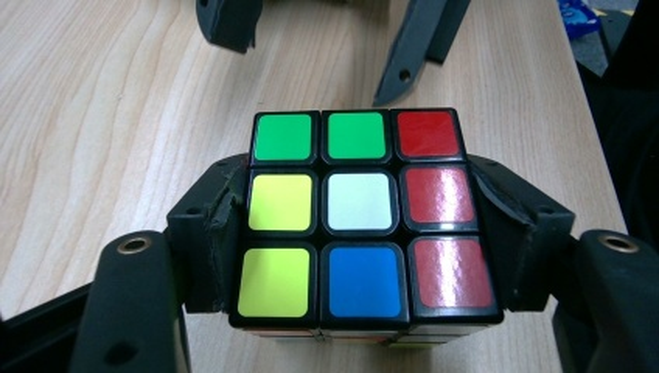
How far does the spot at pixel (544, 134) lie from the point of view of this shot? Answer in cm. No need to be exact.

The spot at pixel (544, 134) sits about 15 cm away.

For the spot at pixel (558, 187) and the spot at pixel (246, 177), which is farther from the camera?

The spot at pixel (558, 187) is further.

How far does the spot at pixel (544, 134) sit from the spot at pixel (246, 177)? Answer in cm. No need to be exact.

Around 14 cm.

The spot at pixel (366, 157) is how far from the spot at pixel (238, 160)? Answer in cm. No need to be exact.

The distance is about 3 cm.

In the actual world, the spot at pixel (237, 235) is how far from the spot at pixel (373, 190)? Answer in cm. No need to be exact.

Roughly 3 cm.

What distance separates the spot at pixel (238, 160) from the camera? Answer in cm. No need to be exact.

Roughly 8 cm.

